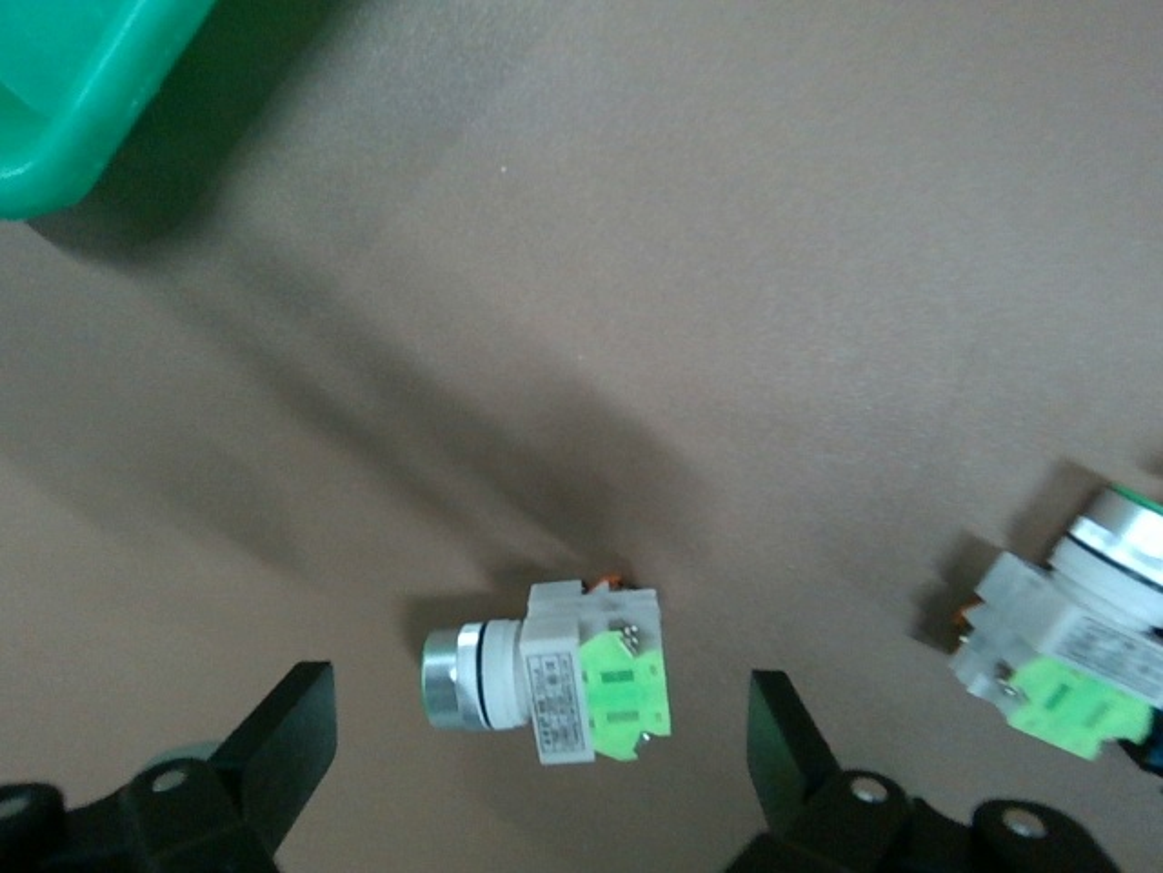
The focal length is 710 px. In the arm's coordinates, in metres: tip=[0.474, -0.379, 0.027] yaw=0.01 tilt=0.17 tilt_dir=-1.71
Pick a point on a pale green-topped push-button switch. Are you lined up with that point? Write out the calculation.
Pale green-topped push-button switch: at (546, 681)
Going straight down, the gripper lands at: (546, 687)
Offset right in the picture ≈ 0.000 m
Offset up in the picture ≈ 0.002 m
Picture right, in the arm's axes = (cos(yaw), sin(yaw)) = (cos(0.01), sin(0.01)) = (1.000, 0.010)
Picture up, in the arm's axes = (-sin(yaw), cos(yaw)) = (-0.010, 1.000)
Move = offset right × picture right + offset up × picture up = 0.000 × (1.000, 0.010) + 0.002 × (-0.010, 1.000) = (0.000, 0.002) m
Target = tip + move = (0.474, -0.379) + (0.000, 0.002) = (0.474, -0.377) m
Length of the move = √(0.000² + 0.002²) = 0.002 m
Lined up (within 0.02 m)? 0.002 < 0.02, so yes
